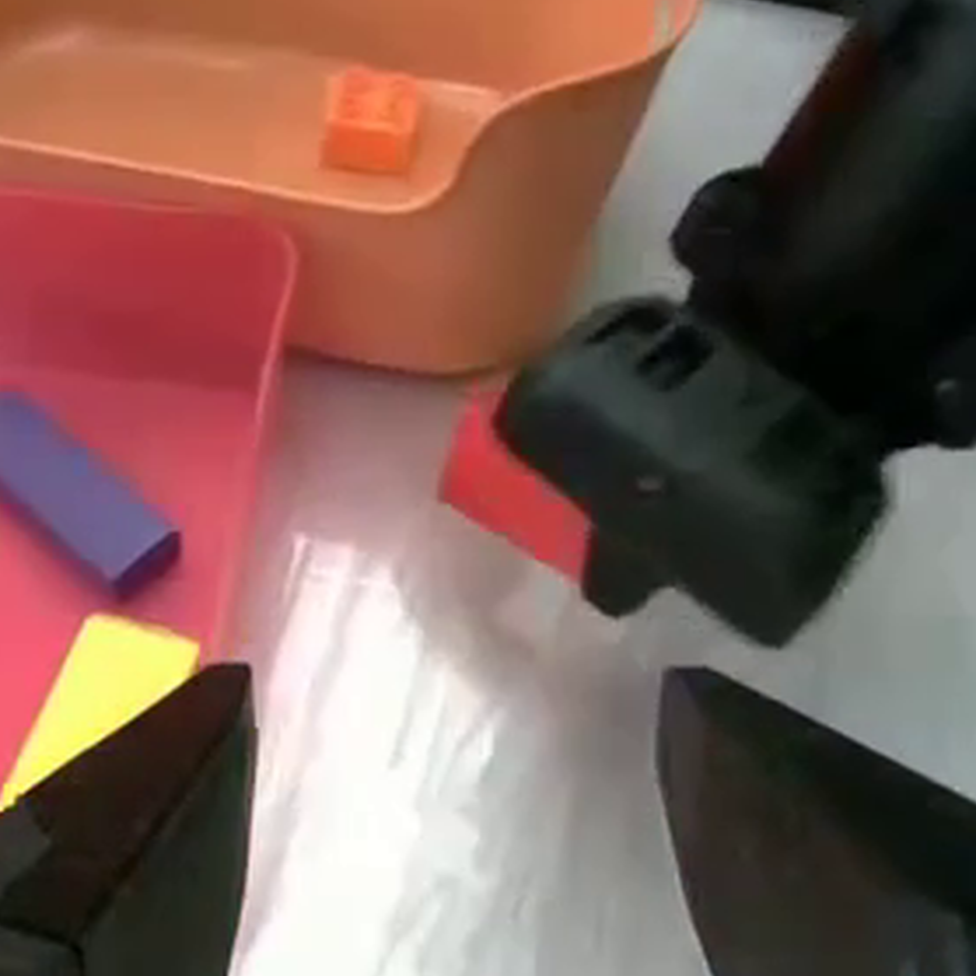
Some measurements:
If the gripper ignored the item closer to the image's bottom edge, which of the orange block at pixel 372,120 or the purple bar would it pick?
[A] the orange block
[B] the purple bar

A

Stitching this image onto the right end of a panorama, would the purple bar sit nearer the stitch line than the far edge?
[A] no
[B] yes

B

After rotating the photo 90 degrees clockwise, is the purple bar lower or higher than the orange block at pixel 372,120?
[A] higher
[B] lower

A

If you read the image row by row starting at the top edge, which of the orange block at pixel 372,120 or the purple bar comes up first?
[A] the purple bar
[B] the orange block

B

